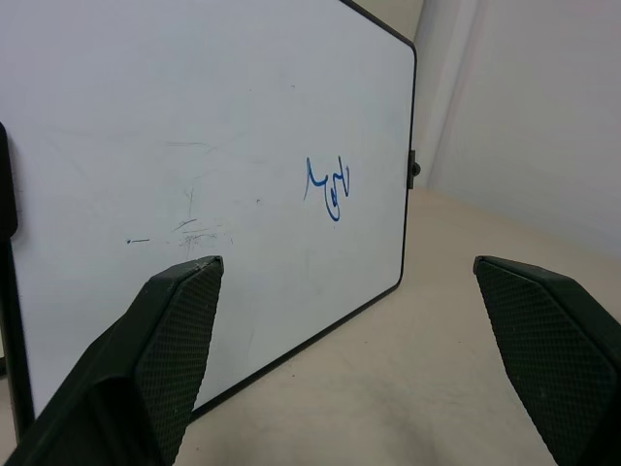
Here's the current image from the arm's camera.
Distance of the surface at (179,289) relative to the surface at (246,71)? 126mm
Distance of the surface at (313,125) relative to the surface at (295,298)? 98mm
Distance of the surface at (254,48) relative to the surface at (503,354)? 155mm
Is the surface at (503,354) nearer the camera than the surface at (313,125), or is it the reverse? the surface at (503,354)
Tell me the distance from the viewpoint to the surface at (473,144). 761mm
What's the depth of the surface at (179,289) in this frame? 74mm
